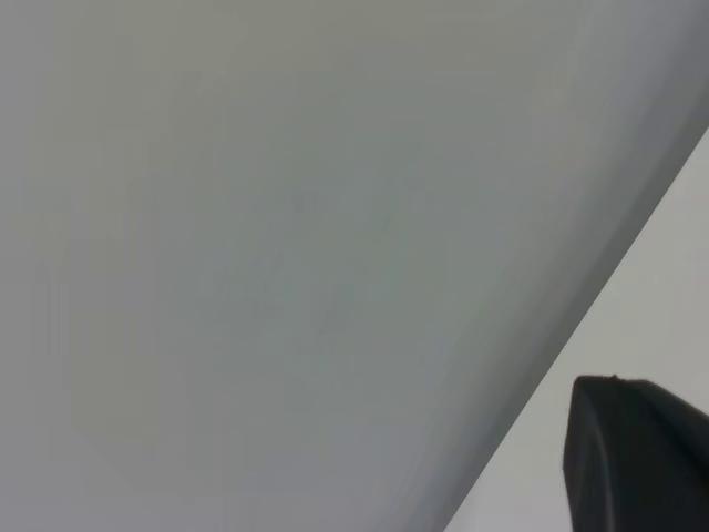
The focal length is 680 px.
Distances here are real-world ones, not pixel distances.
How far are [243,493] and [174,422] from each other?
0.125m

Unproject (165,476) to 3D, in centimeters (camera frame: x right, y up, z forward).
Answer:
(-18.9, -19.4, 65.7)

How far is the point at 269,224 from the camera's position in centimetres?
57.7

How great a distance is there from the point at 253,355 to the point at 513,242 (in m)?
0.283

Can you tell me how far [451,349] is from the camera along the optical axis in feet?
2.396

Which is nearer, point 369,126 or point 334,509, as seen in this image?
point 369,126

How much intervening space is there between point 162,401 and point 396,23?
1.263 ft

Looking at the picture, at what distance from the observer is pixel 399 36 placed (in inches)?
21.45

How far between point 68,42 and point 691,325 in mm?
522

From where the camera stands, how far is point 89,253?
1.752 ft

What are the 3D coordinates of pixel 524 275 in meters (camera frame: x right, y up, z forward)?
(0.171, -0.001, 0.715)

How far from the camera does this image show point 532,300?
73.5 centimetres

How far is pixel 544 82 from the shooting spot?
0.614 m

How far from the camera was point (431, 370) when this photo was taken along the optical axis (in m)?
0.733

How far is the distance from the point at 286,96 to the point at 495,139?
0.204m

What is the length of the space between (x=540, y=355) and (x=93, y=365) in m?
0.461

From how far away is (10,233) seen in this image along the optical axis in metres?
0.512

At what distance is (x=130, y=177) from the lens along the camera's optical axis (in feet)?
1.705

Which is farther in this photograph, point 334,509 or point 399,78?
point 334,509

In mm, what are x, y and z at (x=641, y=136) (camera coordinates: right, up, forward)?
(270, 133, 661)
